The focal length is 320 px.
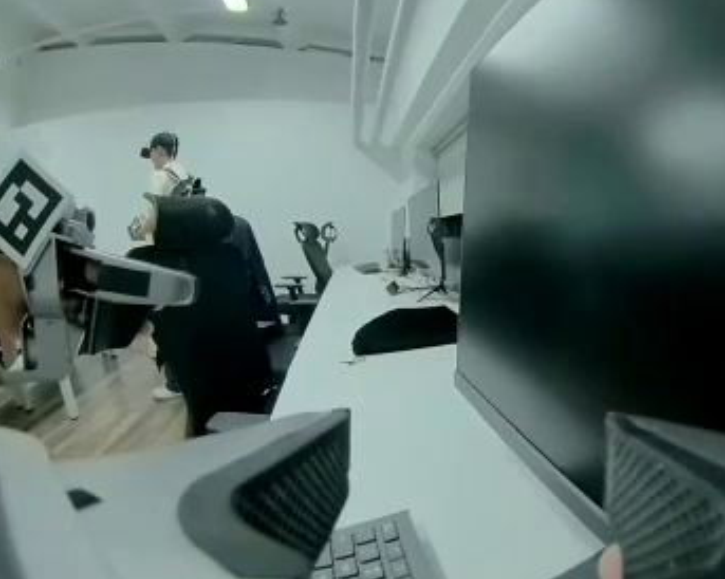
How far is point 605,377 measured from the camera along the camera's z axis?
121 millimetres

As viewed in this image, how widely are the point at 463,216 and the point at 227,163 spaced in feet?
12.692

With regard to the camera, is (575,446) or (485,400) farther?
(485,400)

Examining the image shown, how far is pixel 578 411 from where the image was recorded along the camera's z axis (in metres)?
0.141

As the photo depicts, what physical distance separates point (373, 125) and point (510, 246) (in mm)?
3076

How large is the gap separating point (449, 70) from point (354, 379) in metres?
1.805

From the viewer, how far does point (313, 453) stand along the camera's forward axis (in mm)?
103

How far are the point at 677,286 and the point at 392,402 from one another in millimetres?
500

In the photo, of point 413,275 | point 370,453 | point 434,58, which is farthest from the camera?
point 413,275

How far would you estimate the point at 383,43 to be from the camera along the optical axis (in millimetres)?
3211

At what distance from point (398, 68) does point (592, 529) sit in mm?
2145

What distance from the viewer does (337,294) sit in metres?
1.602

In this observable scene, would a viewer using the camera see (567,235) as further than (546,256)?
No

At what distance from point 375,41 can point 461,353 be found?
4126 mm

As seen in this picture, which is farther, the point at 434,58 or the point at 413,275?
the point at 413,275

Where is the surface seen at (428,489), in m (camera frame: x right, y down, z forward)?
(0.060, 0.224, 0.329)

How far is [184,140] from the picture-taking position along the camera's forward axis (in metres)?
3.505

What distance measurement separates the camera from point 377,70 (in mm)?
3504

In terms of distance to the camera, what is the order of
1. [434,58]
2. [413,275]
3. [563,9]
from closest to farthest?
[563,9] < [434,58] < [413,275]

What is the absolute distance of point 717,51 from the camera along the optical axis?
47 mm

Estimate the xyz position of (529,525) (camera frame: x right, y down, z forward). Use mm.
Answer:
(139, 233, 244)

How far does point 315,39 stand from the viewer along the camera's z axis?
330.2cm

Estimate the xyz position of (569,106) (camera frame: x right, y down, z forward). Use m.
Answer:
(0.109, -0.103, 0.134)
